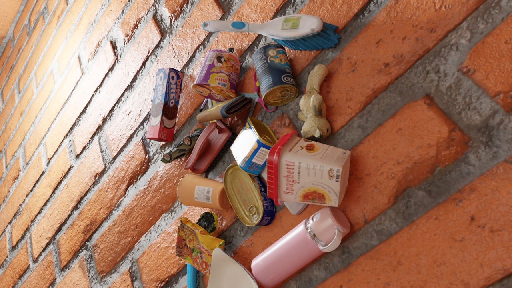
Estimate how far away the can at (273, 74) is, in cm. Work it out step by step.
Edges: (264, 44), (283, 105)
True size parallel to the image plane ≈ 13.3 cm
Size in the image = sqrt((283 - 264)^2 + (105 - 44)^2) = 64 px
Focal length ≈ 370 px
Distance from the camera = focal length * true size / size in the image = 370 * 13.3 / 64 = 76.9 cm
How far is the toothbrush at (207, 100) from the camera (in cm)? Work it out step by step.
Edges: (231, 47), (201, 111)
True size parallel to the image plane ≈ 18.1 cm
Size in the image = sqrt((231 - 201)^2 + (111 - 47)^2) = 71 px
Distance from the camera = focal length * true size / size in the image = 370 * 18.1 / 71 = 94.3 cm
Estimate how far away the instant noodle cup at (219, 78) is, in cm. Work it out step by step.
Edges: (216, 49), (216, 101)
True size parallel to the image plane ≈ 12.4 cm
Size in the image = 101 - 49 = 52 px
Distance from the camera = focal length * true size / size in the image = 370 * 12.4 / 52 = 88.2 cm
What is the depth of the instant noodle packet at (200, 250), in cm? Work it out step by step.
Edges: (179, 222), (223, 249)
True size parallel to the image plane ≈ 11.4 cm
Size in the image = sqrt((223 - 179)^2 + (249 - 222)^2) = 52 px
Distance from the camera = focal length * true size / size in the image = 370 * 11.4 / 52 = 81.1 cm
